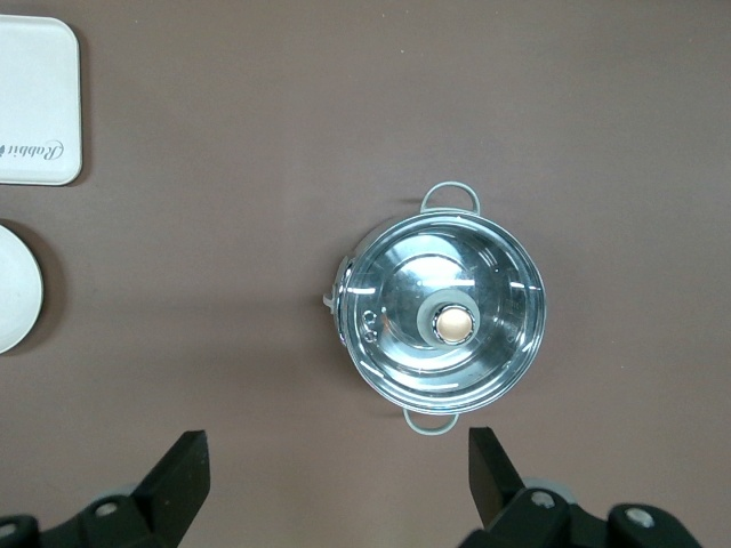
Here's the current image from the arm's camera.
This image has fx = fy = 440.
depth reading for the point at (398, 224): 51.2 centimetres
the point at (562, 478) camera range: 68.0 centimetres
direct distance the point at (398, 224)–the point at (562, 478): 49.0 centimetres
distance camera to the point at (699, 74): 63.1 centimetres
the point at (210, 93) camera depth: 61.0 centimetres
